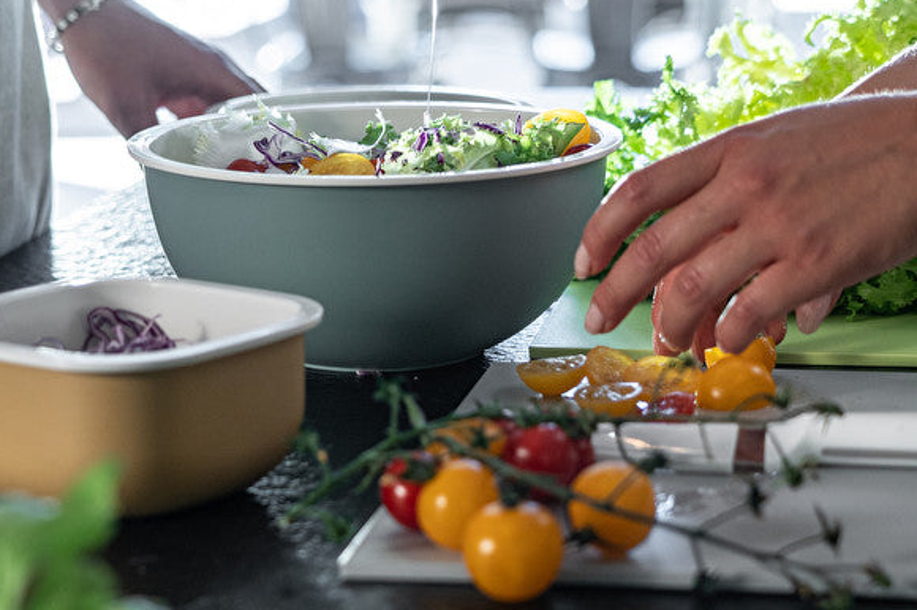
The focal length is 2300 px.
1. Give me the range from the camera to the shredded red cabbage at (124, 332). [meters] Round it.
0.96 meters
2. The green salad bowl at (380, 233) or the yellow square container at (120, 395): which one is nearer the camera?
the yellow square container
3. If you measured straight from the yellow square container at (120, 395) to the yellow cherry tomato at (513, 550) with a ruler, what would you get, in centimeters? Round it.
16 centimeters
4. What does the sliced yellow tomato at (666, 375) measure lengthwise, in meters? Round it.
0.03 meters
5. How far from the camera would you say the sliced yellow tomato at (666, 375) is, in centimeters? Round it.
102 centimeters
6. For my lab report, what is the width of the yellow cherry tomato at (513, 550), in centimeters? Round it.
4 centimeters
